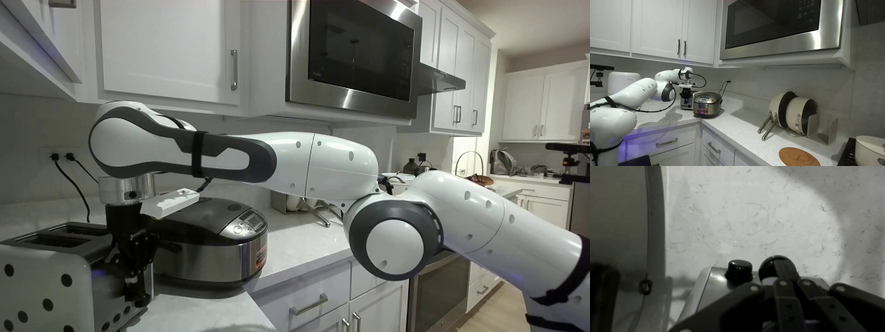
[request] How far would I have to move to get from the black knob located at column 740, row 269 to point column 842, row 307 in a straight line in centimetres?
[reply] 11.3
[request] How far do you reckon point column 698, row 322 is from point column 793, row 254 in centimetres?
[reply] 19.1
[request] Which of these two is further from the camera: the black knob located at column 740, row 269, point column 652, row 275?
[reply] point column 652, row 275
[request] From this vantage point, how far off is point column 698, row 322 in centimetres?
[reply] 9.2
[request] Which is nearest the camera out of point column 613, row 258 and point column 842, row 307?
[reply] point column 842, row 307
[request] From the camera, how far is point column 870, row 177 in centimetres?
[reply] 23.6
